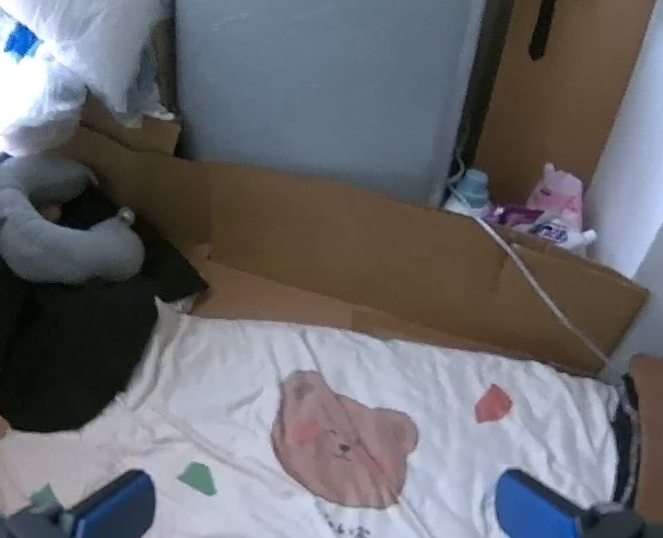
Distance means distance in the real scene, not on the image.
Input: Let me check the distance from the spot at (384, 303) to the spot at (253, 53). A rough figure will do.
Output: 463 mm.
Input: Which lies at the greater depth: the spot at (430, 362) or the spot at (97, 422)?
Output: The spot at (430, 362).
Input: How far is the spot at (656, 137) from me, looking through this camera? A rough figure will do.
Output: 705 mm.
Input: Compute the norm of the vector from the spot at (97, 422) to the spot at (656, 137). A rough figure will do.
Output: 930 mm.
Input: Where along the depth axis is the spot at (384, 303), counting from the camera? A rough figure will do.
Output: 899 mm.
